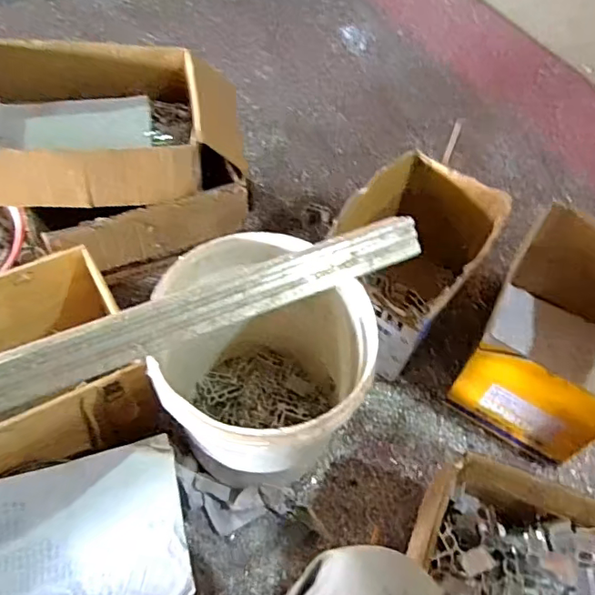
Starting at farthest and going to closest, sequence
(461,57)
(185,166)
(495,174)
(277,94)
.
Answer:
(461,57)
(277,94)
(495,174)
(185,166)

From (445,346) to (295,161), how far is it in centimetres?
60.0

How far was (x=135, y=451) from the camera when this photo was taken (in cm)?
75.0

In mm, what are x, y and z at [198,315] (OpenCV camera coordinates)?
(-119, 21, 645)

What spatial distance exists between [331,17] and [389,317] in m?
1.391

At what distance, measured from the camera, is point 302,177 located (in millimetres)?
1334

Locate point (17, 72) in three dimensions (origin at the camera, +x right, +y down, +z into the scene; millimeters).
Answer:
(-526, -424, 1005)

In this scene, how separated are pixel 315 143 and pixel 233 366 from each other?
68.7cm

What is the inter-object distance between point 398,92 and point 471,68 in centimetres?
27.9

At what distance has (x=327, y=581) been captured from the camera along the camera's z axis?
18.19 inches

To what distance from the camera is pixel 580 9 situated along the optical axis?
74.48 inches

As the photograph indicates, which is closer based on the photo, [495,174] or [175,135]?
[175,135]

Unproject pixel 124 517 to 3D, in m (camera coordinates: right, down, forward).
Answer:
(-0.231, 0.293, 0.712)

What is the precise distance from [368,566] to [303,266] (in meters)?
0.361

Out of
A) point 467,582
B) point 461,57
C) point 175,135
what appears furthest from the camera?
point 461,57

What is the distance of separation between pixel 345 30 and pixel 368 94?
0.369m

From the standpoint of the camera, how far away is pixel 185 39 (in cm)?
166.5

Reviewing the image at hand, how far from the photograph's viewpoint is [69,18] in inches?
67.63

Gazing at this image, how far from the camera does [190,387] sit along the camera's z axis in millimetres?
942

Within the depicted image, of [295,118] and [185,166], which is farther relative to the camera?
[295,118]

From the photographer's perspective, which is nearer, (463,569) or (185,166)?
(463,569)

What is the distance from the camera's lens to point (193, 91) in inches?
38.12

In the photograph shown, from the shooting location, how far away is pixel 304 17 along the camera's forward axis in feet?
5.910
